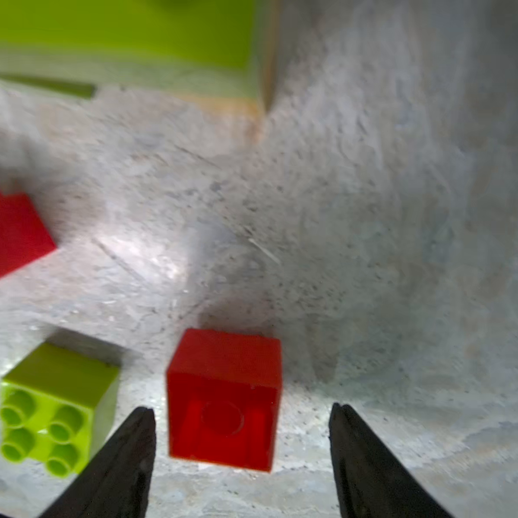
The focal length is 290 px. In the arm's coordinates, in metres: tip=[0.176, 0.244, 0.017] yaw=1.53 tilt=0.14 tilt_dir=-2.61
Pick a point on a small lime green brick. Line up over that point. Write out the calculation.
Small lime green brick: pixel (57, 405)
Spot straight below the gripper: (238, 422)
Gap right in the image ~ -0.058 m
Gap up in the image ~ 0.006 m
Image right, in the arm's axes = (cos(yaw), sin(yaw)) = (cos(1.53), sin(1.53)) = (0.041, 0.999)
Image up, in the arm's axes = (-sin(yaw), cos(yaw)) = (-0.999, 0.041)
Move = gap right * image right + gap up * image up = -0.058 * (0.041, 0.999) + 0.006 * (-0.999, 0.041) = (-0.008, -0.058) m
New position = tip + move = (0.176, 0.244) + (-0.008, -0.058) = (0.168, 0.186) m
Distance to move = sqrt((-0.008)**2 + (-0.058)**2) = 0.059 m
Lined up to begin with (within 0.02 m)? 0.059 >= 0.02, so no
